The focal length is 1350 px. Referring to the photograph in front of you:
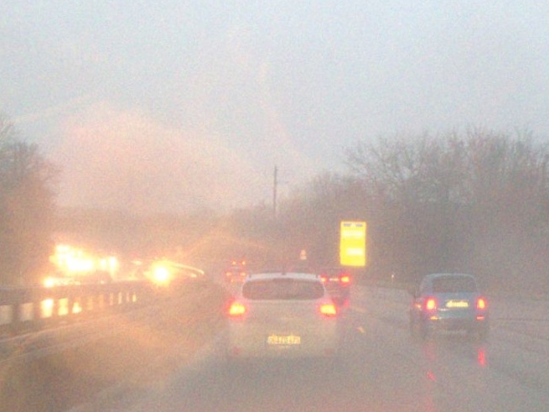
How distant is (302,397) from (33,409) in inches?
226

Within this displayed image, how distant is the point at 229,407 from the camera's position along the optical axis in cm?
1884

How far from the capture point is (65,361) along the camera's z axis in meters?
20.8

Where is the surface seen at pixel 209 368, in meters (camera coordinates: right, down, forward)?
(-0.89, 2.17, 18.89)

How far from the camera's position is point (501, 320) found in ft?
99.6

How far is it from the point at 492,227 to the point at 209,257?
1289 cm

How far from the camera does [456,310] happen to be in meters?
30.5

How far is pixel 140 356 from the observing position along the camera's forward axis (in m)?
23.1

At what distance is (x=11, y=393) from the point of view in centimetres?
1598

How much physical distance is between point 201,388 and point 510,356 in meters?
13.1

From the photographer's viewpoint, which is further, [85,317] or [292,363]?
[85,317]

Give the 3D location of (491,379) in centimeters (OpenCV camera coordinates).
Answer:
(491, 374, 3027)

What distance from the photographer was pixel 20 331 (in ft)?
55.0

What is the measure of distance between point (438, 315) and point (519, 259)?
2.20m

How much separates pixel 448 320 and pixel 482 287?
1.07 metres

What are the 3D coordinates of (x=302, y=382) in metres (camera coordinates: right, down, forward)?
(0.40, 2.36, 18.94)

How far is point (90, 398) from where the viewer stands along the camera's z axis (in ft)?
50.8

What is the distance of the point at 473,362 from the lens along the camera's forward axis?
30.4 metres

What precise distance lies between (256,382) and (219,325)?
926 mm
